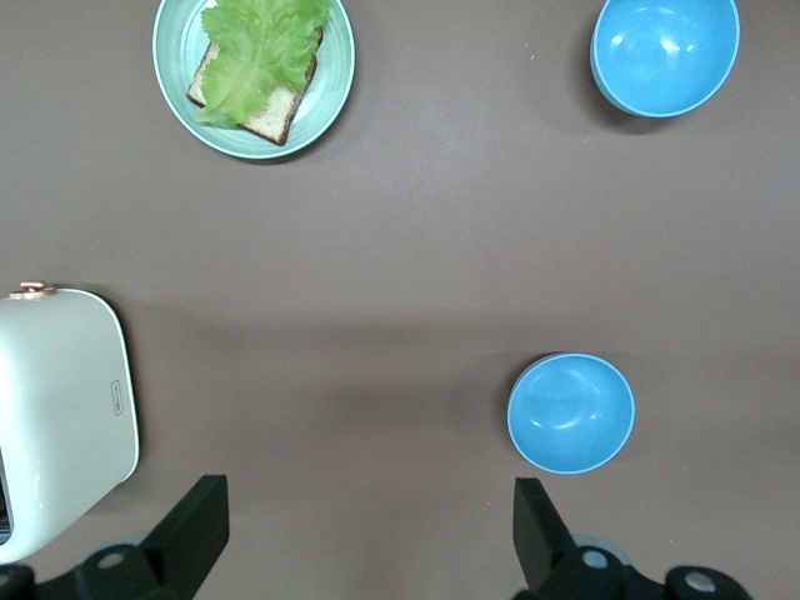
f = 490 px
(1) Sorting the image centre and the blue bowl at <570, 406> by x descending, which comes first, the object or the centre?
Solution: the object
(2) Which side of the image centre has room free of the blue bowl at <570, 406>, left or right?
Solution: left
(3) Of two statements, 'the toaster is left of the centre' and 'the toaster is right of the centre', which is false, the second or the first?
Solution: the second
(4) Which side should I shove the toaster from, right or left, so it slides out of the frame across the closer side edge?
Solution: right
